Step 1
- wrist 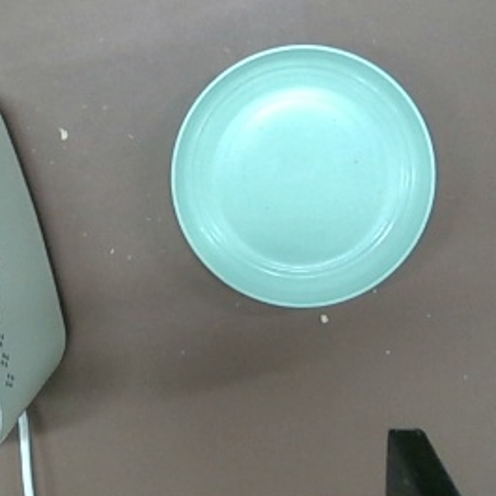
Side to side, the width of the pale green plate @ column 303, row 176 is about 20.1 centimetres.
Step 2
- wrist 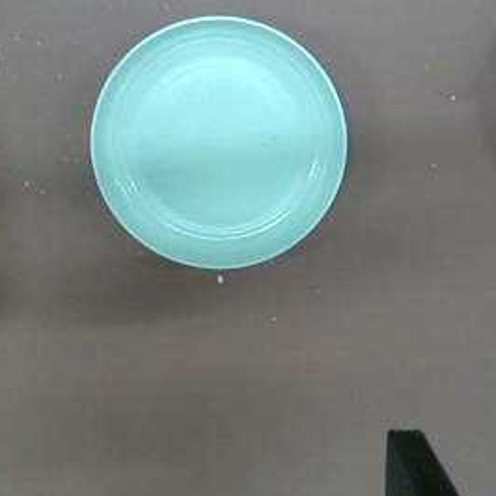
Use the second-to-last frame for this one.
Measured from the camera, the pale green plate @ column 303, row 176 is 56.5 centimetres away.
